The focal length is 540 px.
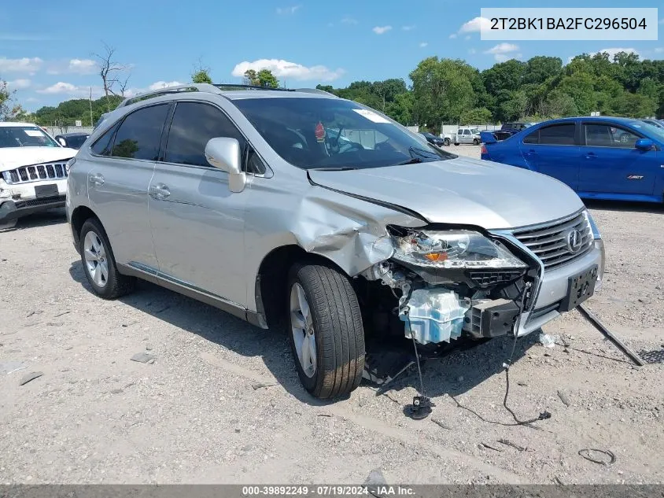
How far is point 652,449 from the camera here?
108 inches

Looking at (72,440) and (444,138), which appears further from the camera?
(444,138)

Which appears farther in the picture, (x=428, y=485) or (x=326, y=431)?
(x=326, y=431)

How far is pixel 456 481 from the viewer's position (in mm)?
2599

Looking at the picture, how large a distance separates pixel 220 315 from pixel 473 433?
104 inches

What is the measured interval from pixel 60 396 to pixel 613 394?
3.52 meters

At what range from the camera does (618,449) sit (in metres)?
2.76

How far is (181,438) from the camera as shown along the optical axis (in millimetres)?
3049

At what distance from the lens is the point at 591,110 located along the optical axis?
71.3 meters

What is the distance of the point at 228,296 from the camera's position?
12.5 feet

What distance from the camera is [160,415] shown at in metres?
3.32

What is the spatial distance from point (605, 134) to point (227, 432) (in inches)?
339

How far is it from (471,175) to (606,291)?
2465mm

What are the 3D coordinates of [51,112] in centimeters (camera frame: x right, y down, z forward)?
(-3027, -1469, 5874)

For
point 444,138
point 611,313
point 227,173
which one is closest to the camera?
point 227,173

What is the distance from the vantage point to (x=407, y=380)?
3584 mm

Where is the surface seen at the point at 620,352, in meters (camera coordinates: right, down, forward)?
(2.04, 0.74, 3.85)

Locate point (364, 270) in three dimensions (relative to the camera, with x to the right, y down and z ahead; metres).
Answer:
(0.17, 0.11, 2.90)

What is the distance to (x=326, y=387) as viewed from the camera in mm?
3148

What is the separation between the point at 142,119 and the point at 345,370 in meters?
3.07

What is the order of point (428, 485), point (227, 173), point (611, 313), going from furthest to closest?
1. point (611, 313)
2. point (227, 173)
3. point (428, 485)

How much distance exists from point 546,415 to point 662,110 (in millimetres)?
92591

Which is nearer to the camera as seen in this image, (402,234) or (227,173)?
(402,234)
